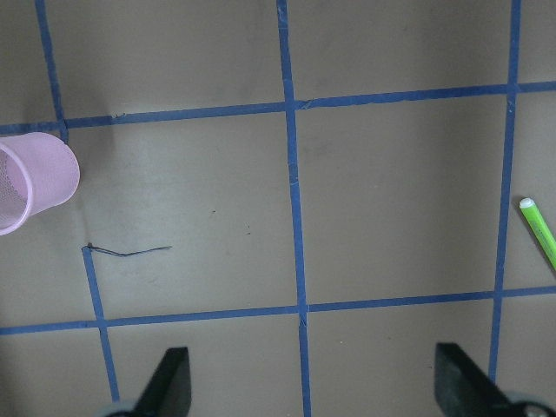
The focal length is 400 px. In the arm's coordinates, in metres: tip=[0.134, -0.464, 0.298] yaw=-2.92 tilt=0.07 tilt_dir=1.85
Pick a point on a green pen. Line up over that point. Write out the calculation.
Green pen: pixel (527, 206)
Spot straight below the gripper: (289, 210)
Error right in the image ≈ 0.265 m
Error up in the image ≈ 0.002 m
Image right, in the arm's axes = (cos(yaw), sin(yaw)) = (cos(-2.92), sin(-2.92)) = (-0.976, -0.220)
Image up, in the arm's axes = (-sin(yaw), cos(yaw)) = (0.220, -0.976)
Move = error right × image right + error up × image up = 0.265 × (-0.976, -0.220) + 0.002 × (0.220, -0.976) = (-0.258, -0.060) m
New position = tip + move = (0.134, -0.464) + (-0.258, -0.060) = (-0.124, -0.524) m
Length of the move = √((-0.258)² + (-0.060)²) = 0.265 m
Lined up already (within 0.02 m)? 0.265 ≥ 0.02, so no
